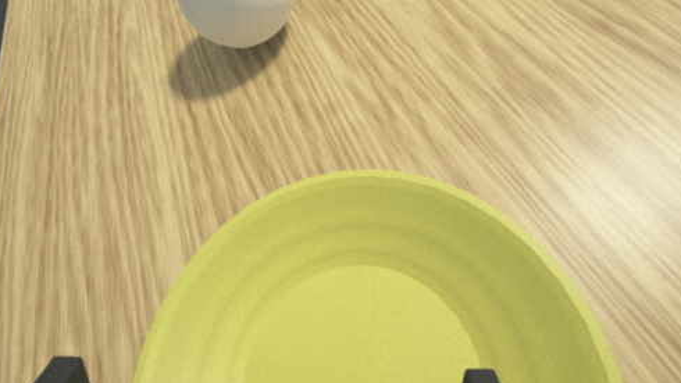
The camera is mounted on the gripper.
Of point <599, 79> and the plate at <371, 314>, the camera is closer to the plate at <371, 314>.
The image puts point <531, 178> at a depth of 164 mm.
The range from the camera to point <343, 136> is 196 mm.
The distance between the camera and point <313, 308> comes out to 156 mm.
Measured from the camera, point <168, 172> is 212 mm away.
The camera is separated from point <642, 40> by 182 mm.
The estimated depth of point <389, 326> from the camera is 147 mm.
